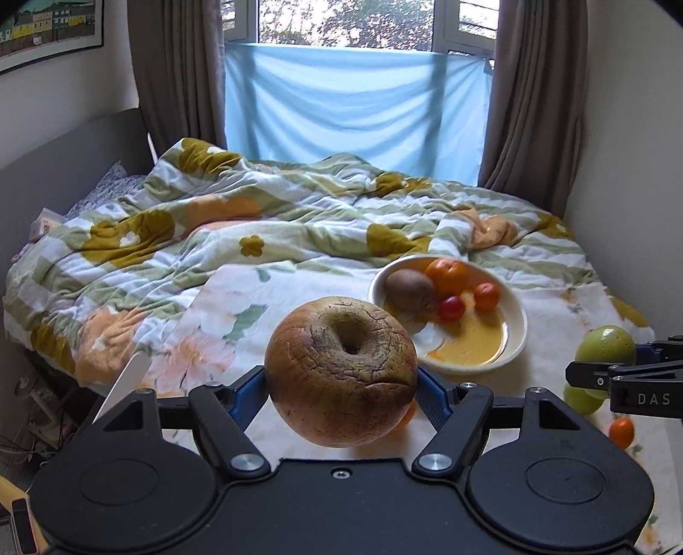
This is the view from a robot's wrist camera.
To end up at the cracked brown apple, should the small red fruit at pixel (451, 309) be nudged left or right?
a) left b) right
a

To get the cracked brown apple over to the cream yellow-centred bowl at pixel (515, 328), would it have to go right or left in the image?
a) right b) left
a

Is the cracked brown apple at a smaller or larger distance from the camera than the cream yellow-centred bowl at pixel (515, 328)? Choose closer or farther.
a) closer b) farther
a

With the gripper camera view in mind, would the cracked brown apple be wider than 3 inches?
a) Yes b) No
b

